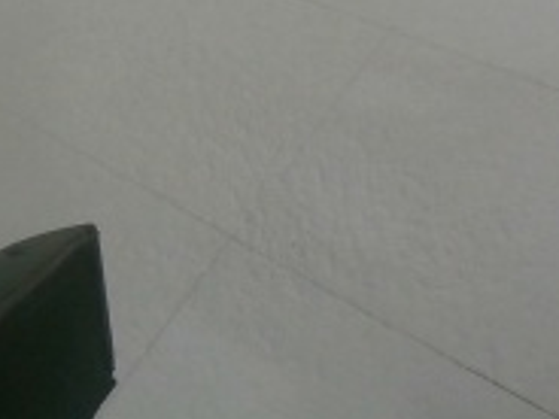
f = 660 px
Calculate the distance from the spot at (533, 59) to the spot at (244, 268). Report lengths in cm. 11.7
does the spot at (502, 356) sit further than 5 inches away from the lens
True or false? True.
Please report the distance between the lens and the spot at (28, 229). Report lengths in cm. 22.6
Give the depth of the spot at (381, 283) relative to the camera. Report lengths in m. 0.186
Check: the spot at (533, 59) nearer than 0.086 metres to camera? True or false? False.
